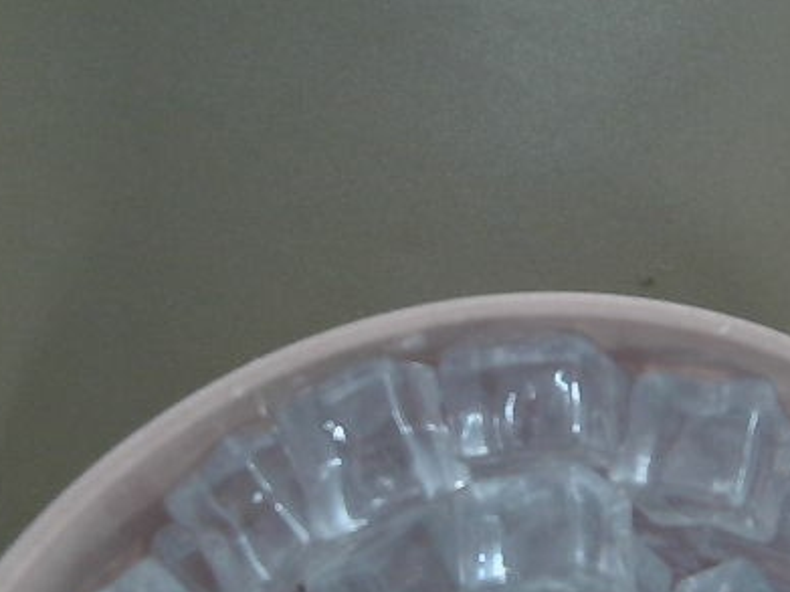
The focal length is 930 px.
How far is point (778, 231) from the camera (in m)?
0.242
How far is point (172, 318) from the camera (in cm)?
22.7
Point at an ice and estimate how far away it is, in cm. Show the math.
Position in the image: (532, 395)
Opposite edges: (444, 393), (626, 400)
Apparent span = √((626 - 444)² + (400 - 393)²) = 182 px
Real span ≈ 3.3 cm
Depth = focal length × real span / apparent span = 930 × 3.3 / 182 = 16.9 cm
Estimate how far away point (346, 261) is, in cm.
23.2
